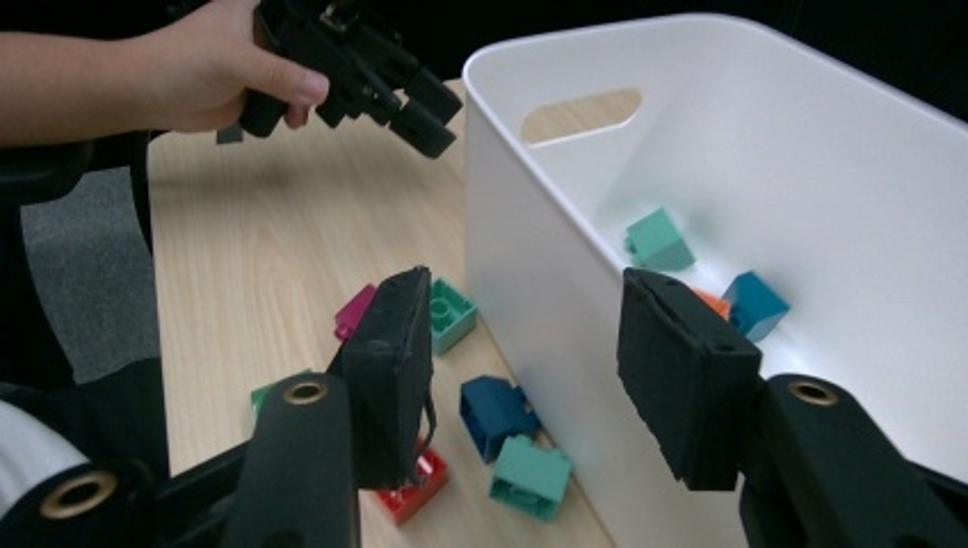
grip width for the green block at x=533, y=469 (metres): 0.03
the green block at x=533, y=469 range from camera (metres): 0.22
